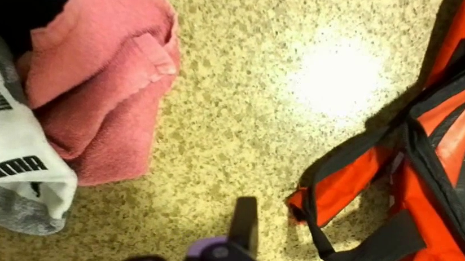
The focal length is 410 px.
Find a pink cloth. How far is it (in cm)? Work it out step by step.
Location: (100, 66)
Edges: (29, 52), (163, 93)
Size in pixels = √((163 - 29)² + (93 - 52)²) = 140 px
Real size ≈ 10.2 cm
Distance from the camera = focal length · real size / size in pixels = 410 · 10.2 / 140 = 29.9 cm
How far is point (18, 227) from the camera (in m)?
0.351
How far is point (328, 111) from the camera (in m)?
0.401
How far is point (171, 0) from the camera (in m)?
0.367
